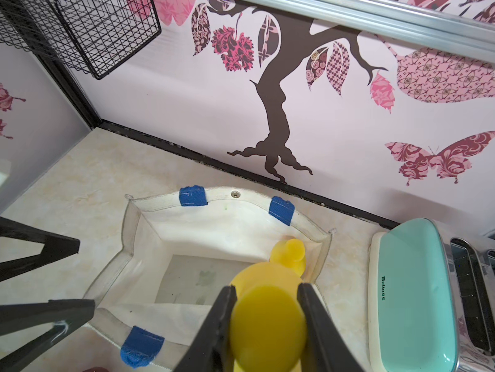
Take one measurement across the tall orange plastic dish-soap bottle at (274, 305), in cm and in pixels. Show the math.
Actual size ~ 2.3 cm
Endpoints: (234, 305), (299, 305)
Size in pixels = 299 - 234 = 65 px
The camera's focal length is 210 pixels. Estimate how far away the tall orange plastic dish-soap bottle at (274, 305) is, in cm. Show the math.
Distance = focal length * actual size / size in pixels = 210 * 2.3 / 65 = 7.4 cm
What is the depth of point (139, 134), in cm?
66.0
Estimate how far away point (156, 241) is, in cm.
37.1
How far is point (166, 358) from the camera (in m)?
0.222
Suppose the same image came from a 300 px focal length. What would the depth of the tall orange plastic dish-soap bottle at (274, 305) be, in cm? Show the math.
Distance = focal length * actual size / size in pixels = 300 * 2.3 / 65 = 10.6 cm
